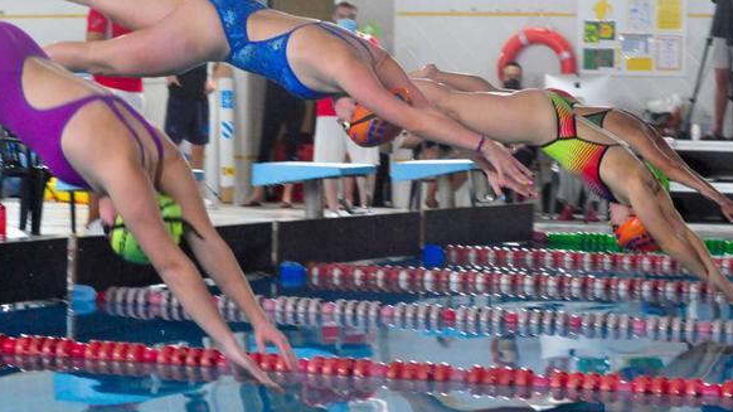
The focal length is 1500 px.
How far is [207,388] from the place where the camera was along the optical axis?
533 centimetres

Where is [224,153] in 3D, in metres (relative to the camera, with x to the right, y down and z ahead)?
(-1.46, -0.54, 15.48)

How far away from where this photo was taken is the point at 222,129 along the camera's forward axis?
50.7 ft

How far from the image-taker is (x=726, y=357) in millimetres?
6285

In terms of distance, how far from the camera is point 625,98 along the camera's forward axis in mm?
15071

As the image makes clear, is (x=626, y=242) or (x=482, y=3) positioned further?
(x=482, y=3)

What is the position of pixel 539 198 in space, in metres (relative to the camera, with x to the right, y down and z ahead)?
(1.72, -0.08, 14.89)

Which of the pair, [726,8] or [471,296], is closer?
[471,296]

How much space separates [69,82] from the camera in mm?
4427

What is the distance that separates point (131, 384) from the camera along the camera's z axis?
5372 mm

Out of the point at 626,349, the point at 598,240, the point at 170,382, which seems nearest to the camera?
the point at 170,382

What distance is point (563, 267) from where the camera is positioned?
10087mm

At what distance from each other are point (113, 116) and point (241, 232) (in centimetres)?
463

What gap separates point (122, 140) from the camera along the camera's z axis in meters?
4.16

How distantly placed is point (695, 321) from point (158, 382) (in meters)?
2.82

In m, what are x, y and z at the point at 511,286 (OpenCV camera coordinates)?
(0.86, 0.47, 8.79)

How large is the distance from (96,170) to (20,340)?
2.06 m

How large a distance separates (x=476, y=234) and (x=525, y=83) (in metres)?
3.98

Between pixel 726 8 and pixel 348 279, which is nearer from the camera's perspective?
pixel 348 279

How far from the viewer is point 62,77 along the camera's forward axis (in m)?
4.47

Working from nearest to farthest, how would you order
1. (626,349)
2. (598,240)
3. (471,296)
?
(626,349) → (471,296) → (598,240)

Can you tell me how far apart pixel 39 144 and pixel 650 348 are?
320 centimetres

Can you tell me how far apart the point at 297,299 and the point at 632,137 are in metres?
1.96
